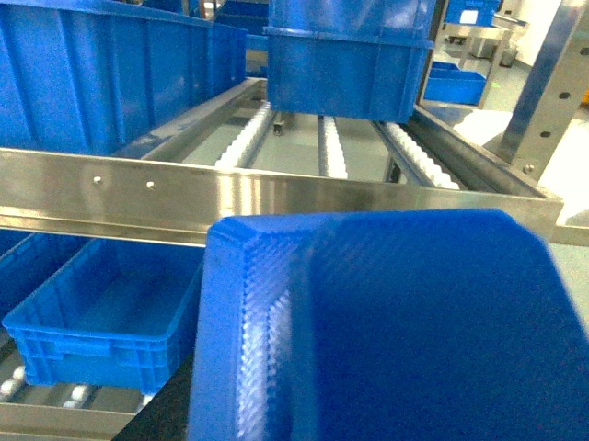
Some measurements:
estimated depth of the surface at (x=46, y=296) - 77.4 centimetres.
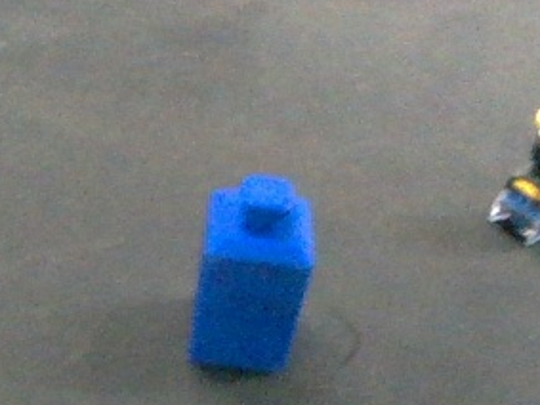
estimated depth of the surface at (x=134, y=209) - 45.3 centimetres.
